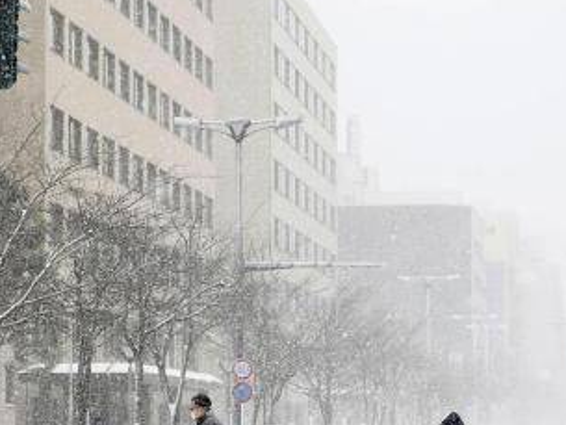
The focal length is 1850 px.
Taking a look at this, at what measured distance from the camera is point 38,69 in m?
62.4

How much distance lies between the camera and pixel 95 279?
1578 inches

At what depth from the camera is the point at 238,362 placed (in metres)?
44.0

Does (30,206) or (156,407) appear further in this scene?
(156,407)

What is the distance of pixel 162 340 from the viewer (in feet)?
186

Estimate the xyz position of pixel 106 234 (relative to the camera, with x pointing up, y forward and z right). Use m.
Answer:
(-0.45, 37.28, -3.56)

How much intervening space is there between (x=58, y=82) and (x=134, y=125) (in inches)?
451

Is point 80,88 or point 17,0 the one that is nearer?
point 17,0

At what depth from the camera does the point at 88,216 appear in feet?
126

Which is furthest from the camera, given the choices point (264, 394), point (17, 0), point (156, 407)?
point (156, 407)

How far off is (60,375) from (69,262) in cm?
1122

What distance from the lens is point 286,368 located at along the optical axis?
65.2 meters

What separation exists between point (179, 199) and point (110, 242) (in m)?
31.5

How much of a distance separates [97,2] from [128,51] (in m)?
5.38

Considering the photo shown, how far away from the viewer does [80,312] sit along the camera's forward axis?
3388cm

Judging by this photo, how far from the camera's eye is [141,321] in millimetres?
42292

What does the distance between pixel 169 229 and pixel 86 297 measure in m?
5.39

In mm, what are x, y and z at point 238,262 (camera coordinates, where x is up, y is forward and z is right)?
(-1259, 46403, -1120)

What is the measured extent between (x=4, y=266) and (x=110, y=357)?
36445 mm

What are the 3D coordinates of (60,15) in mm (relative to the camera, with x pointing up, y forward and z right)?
(6936, 65015, -7852)

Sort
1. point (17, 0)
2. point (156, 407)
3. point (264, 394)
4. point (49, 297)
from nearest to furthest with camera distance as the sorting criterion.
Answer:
point (17, 0)
point (49, 297)
point (264, 394)
point (156, 407)

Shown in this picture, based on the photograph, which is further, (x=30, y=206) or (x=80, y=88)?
(x=80, y=88)

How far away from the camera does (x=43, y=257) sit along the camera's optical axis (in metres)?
35.9
